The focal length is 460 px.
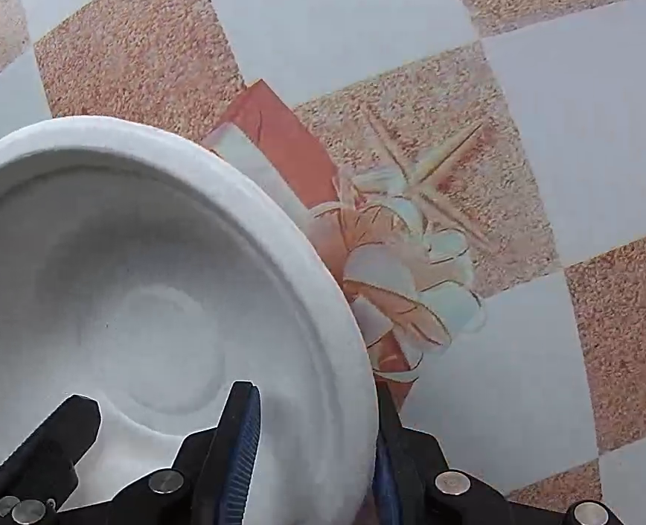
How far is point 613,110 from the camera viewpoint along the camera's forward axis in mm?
103

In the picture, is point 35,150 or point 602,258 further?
point 602,258

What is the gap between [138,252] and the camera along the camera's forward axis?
0.402 ft

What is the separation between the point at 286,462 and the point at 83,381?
2.96 inches

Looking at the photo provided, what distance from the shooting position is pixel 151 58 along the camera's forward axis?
11.9 centimetres

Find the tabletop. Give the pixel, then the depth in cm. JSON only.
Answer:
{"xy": [531, 103], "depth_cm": 10.7}

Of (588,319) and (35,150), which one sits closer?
(35,150)

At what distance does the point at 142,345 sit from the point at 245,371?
0.116ft

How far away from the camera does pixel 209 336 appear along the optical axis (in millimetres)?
130

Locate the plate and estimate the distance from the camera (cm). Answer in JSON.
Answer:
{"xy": [129, 290], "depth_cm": 13.0}

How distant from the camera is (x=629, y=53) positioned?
98 millimetres

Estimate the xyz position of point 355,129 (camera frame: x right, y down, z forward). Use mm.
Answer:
(8, -34, 115)

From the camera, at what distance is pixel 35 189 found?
9.5 centimetres

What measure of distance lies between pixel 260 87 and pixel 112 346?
3.62 inches

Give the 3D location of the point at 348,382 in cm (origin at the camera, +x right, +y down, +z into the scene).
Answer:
(0.5, 2.3, 8.6)

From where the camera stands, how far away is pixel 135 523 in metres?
0.060

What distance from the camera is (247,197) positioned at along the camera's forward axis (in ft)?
0.267

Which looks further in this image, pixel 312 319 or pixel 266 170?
pixel 266 170

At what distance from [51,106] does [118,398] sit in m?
0.100
